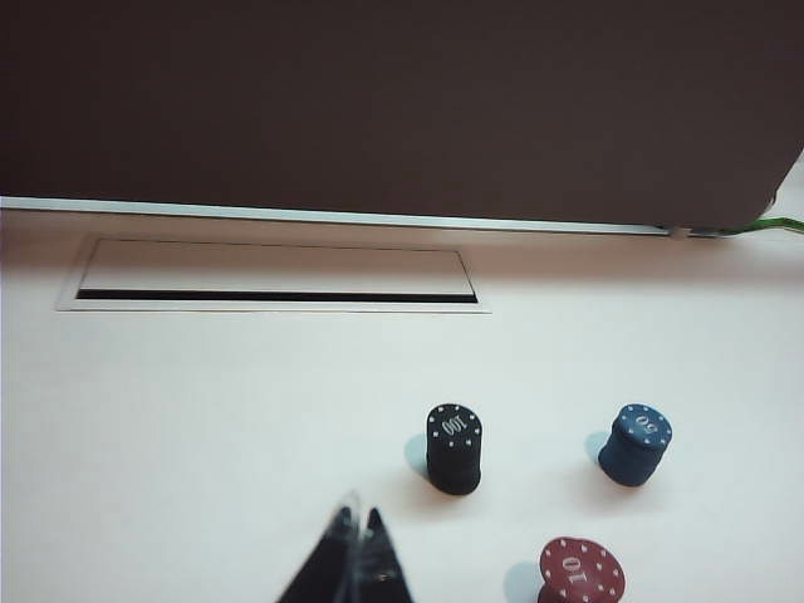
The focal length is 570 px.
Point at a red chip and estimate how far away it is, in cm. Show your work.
Pixel: (581, 568)
Endpoints: (540, 569), (621, 569)
Size in pixels = 621 - 540 = 81 px
Real size ≈ 4.9 cm
Distance = focal length * real size / size in pixels = 570 * 4.9 / 81 = 34.5 cm
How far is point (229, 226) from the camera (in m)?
0.633
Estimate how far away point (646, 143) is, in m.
0.642
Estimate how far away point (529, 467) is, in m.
0.440
